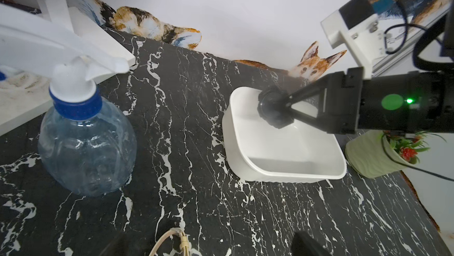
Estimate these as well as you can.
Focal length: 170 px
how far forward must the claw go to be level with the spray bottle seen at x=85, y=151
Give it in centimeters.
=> 6.4 centimeters from the fingertips.
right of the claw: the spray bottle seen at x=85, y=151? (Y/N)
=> N
